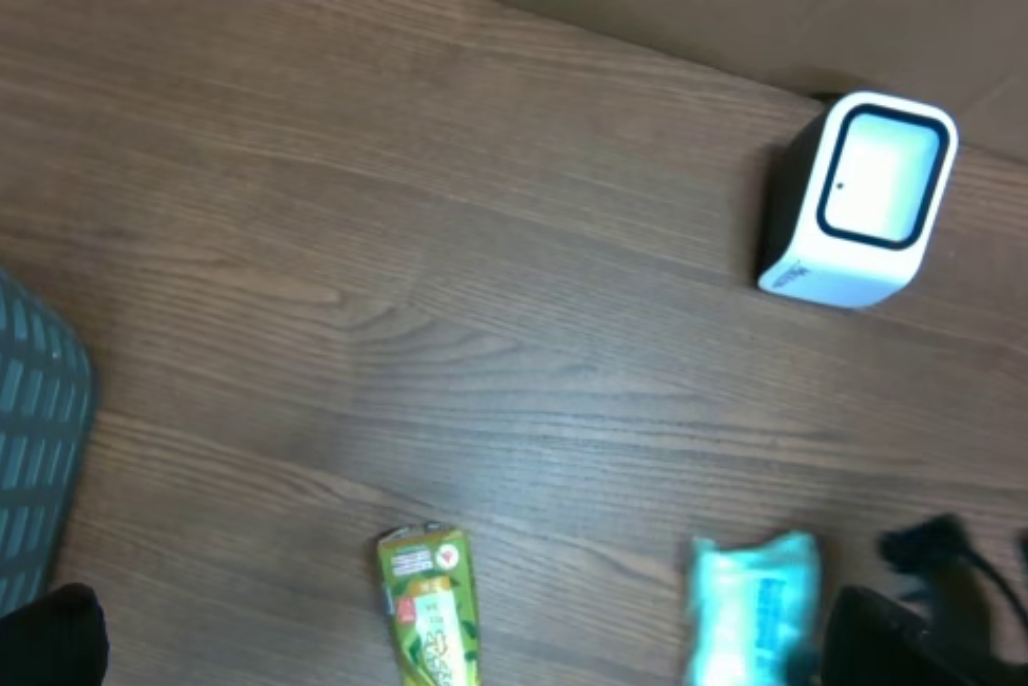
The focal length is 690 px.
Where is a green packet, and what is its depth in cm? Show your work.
Position in the image: (423, 549)
Edges: (397, 649), (478, 635)
Size in the image = √((478 − 397)² + (649 − 635)²) = 82 px
Real size ≈ 4.9 cm
Depth = focal length × real size ÷ size in the image = 690 × 4.9 ÷ 82 = 41.2 cm
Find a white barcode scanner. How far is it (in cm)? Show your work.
Position in the image: (864, 167)
Edges: (828, 305), (881, 96)
Size in the image = √((881 − 828)² + (305 − 96)²) = 216 px
Real size ≈ 13.8 cm
Depth = focal length × real size ÷ size in the image = 690 × 13.8 ÷ 216 = 44.1 cm
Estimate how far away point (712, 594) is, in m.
0.464
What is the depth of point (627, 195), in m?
0.506
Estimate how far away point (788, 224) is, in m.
0.461
